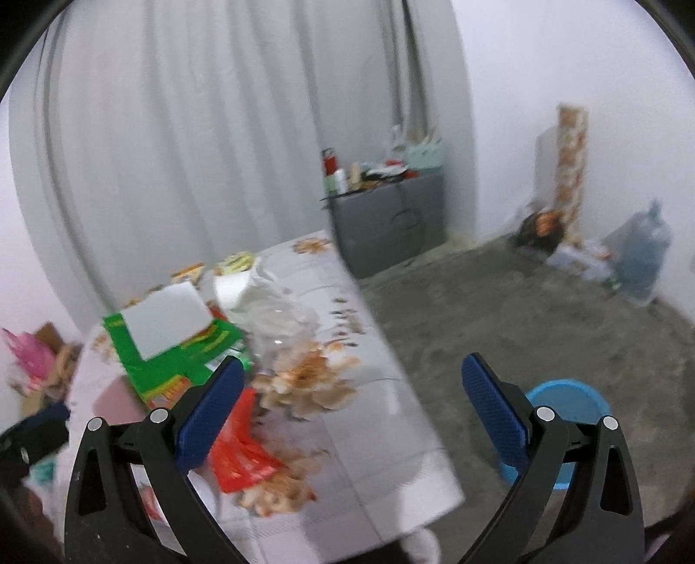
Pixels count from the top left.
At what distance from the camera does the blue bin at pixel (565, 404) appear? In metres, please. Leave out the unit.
0.421

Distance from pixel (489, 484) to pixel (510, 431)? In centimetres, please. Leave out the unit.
64.8

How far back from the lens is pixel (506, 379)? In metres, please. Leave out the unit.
0.684

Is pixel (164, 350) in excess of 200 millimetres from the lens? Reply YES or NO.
YES

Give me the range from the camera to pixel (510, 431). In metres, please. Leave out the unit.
0.062

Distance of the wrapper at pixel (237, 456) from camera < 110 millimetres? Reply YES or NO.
NO

